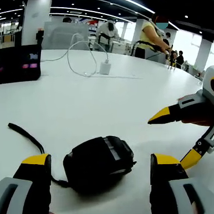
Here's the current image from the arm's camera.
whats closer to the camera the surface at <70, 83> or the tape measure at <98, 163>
The tape measure at <98, 163>.

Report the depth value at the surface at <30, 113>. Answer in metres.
0.251 metres.

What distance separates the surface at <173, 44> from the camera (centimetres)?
493.9 centimetres.

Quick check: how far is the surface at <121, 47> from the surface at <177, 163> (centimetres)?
364.0 centimetres.

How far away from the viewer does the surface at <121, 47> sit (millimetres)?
3210 millimetres.

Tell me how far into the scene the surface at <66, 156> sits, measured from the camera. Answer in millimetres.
123 millimetres.

